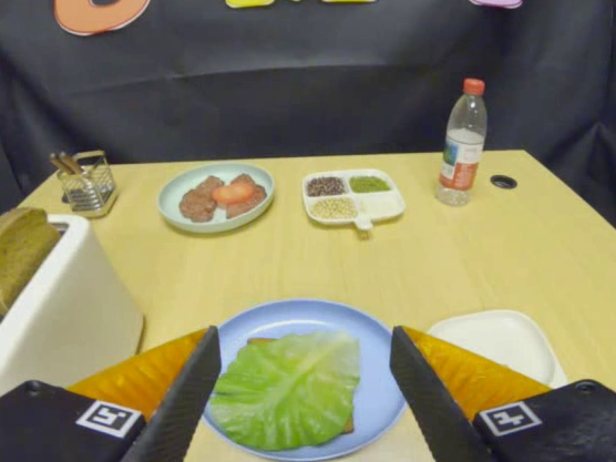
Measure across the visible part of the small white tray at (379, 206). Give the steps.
Real span ≈ 16.4 cm
Edges: (303, 204), (401, 197)
Span in the image = √((401 - 303)² + (204 - 197)²) = 98 px
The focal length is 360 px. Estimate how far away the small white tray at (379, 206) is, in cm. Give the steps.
Distance = focal length × real span / span in the image = 360 × 16.4 / 98 = 60.2 cm
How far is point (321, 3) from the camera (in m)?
0.72
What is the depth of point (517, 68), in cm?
79.9
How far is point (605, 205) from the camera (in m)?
0.81
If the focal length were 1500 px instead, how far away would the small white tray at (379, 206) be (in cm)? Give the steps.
Distance = focal length × real span / span in the image = 1500 × 16.4 / 98 = 251.0 cm
